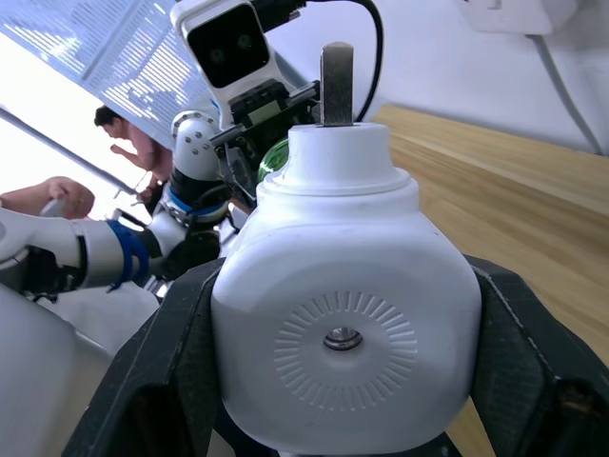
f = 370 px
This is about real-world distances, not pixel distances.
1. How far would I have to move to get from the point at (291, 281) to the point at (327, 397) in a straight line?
The distance of the point at (291, 281) from the point at (327, 397) is about 3.0 cm.
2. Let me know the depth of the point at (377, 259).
The point at (377, 259) is at a depth of 7.0 cm.
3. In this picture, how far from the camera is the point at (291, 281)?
The z-distance from the camera to the point at (291, 281) is 7.1 cm.
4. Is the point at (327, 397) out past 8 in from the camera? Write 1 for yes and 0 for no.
0
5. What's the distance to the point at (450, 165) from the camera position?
From the viewpoint of this photo, the point at (450, 165) is 55.4 cm away.
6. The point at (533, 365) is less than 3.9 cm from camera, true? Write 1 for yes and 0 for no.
0
